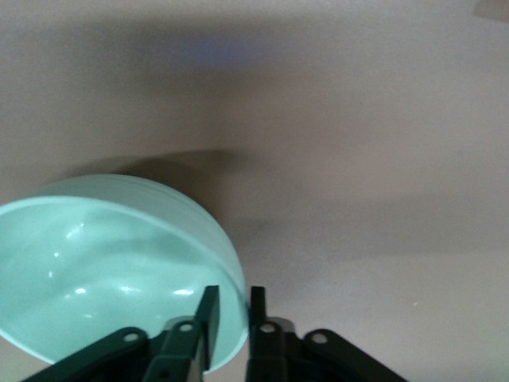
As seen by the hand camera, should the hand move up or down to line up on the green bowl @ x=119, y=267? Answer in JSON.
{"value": "up"}
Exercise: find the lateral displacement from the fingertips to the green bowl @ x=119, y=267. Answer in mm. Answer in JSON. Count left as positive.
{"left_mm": 73}
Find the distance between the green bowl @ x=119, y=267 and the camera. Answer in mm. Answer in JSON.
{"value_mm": 187}
